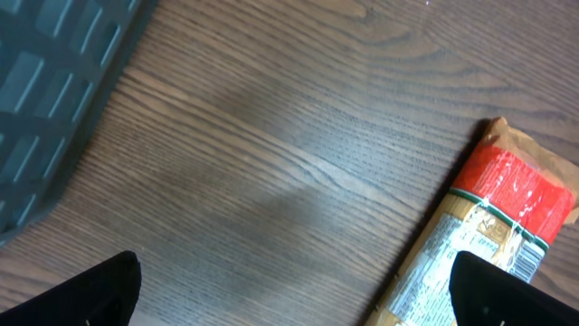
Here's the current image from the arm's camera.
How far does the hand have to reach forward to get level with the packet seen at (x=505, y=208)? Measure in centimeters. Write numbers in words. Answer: ten centimetres
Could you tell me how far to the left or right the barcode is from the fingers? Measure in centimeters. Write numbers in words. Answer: seventeen centimetres to the right
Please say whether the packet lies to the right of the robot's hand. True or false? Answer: true
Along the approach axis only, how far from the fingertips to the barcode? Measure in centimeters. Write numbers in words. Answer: nine centimetres
